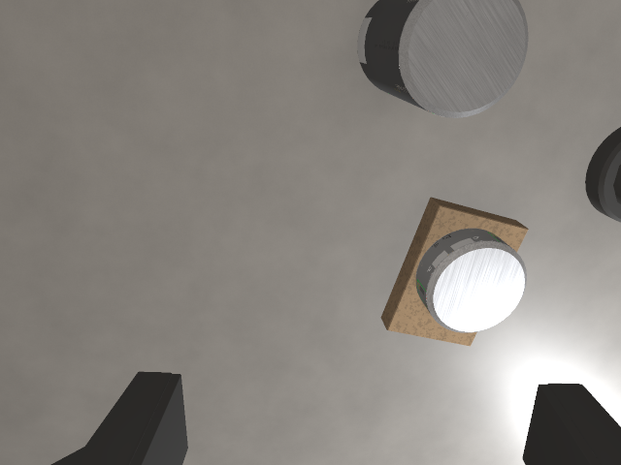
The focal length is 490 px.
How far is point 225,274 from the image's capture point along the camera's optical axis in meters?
0.418

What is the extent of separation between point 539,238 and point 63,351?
1.441 feet

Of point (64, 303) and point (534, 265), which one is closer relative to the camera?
point (64, 303)

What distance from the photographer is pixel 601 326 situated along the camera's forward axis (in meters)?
0.498

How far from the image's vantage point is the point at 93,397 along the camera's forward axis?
1.473ft

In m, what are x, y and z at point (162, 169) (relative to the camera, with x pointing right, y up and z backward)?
(-0.115, 0.049, -0.376)

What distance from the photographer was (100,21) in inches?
13.04

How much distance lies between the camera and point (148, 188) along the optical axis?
38.0cm

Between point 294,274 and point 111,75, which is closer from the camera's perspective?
point 111,75

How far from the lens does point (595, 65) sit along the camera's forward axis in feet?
1.279

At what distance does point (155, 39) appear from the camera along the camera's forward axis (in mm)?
340

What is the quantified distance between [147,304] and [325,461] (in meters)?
0.262

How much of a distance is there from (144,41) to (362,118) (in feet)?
0.553

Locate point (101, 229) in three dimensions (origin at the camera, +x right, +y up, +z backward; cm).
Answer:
(-16.7, 0.3, -38.8)

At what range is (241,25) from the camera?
34.4 centimetres

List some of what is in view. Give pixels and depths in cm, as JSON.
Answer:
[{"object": "box", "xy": [429, 231], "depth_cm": 40.3}, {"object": "can", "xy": [444, 51], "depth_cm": 26.2}]

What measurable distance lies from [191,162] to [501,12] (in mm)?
236

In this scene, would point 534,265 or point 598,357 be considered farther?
point 598,357
